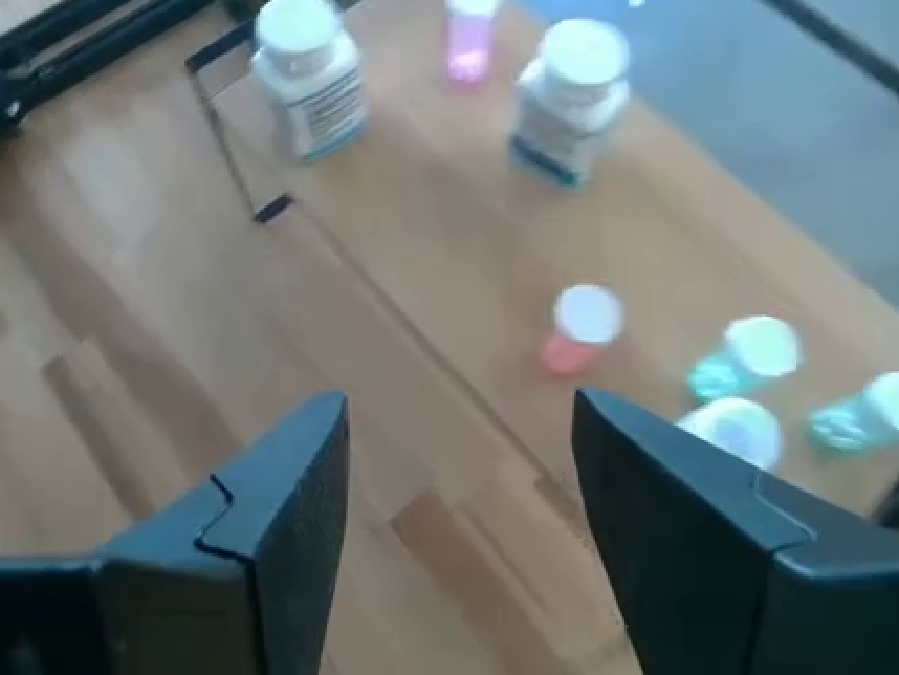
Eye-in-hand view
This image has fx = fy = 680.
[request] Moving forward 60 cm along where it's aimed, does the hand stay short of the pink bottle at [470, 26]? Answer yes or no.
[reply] No
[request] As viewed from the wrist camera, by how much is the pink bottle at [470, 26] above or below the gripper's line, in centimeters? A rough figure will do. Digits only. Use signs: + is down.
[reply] -7
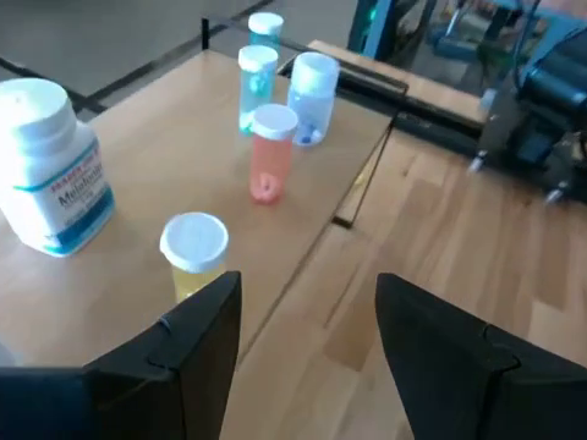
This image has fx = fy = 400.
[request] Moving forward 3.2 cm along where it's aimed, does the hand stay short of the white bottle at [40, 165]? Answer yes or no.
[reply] Yes
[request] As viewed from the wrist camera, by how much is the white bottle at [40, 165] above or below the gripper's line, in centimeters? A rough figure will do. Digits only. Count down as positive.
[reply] -2
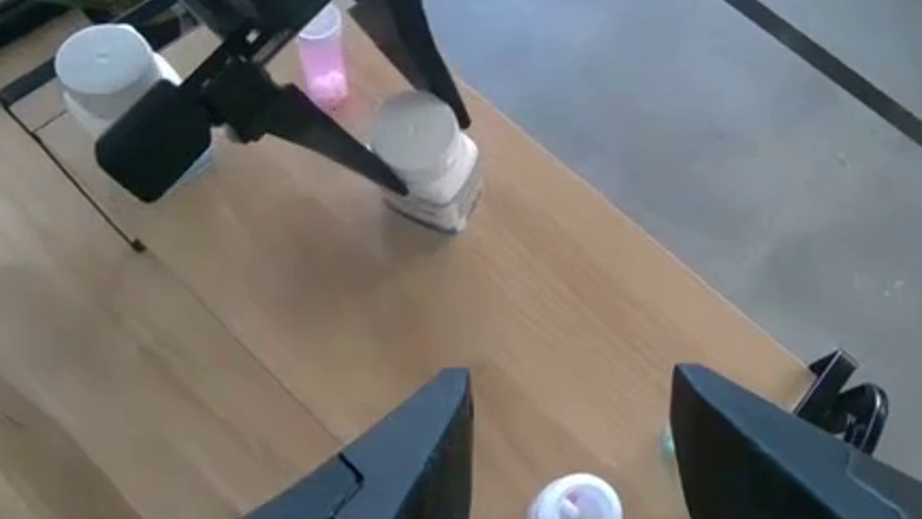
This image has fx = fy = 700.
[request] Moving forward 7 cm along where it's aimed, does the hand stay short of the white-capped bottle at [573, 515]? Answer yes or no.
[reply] Yes
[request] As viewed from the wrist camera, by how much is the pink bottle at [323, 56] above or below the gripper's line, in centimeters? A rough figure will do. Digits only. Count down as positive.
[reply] -4
